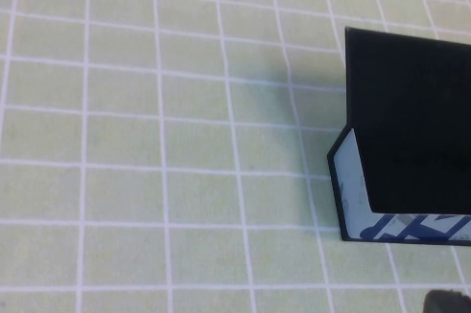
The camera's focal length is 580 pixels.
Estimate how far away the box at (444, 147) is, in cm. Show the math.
Real span ~ 13.6 cm
Opposite edges: (441, 243), (449, 42)
Span in pixels = sqrt((449 - 441)**2 + (243 - 42)**2) = 201 px
Distance from the camera = focal length * real span / span in pixels = 580 * 13.6 / 201 = 39.2 cm
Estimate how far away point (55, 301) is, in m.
0.308
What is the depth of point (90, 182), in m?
0.349
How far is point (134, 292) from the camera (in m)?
0.321
